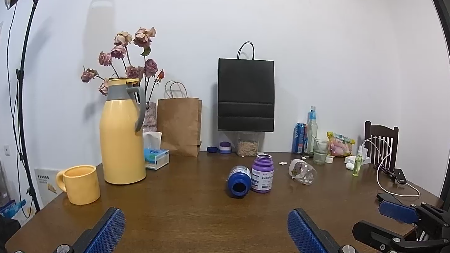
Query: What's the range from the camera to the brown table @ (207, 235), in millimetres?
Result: 336mm.
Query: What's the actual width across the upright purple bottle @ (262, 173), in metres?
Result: 0.063m.
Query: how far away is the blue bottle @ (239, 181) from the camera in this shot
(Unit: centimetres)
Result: 47.1cm.
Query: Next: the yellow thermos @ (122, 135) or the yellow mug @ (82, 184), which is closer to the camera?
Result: The yellow mug.
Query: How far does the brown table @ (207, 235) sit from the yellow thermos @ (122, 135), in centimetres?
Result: 34.8cm.
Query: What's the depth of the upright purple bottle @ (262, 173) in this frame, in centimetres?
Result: 50.1cm.
